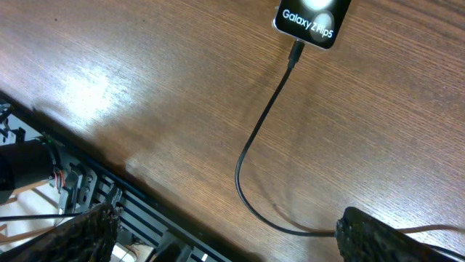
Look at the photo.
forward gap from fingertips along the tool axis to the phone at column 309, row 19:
6.7 in
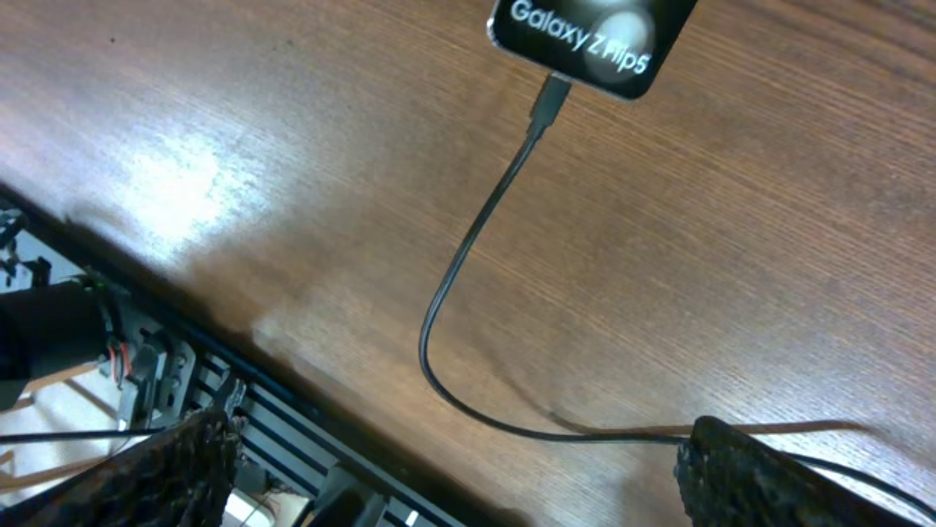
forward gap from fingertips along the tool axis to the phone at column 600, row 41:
4.5 in
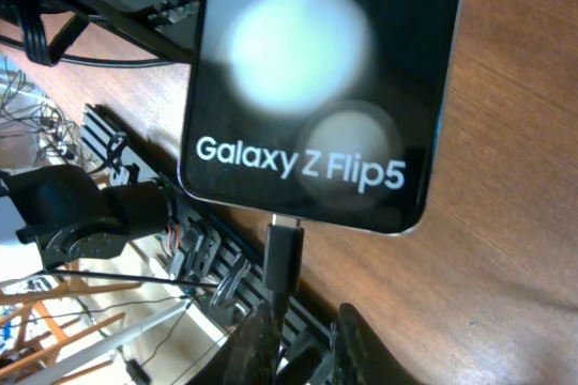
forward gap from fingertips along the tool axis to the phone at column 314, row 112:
0.7 in
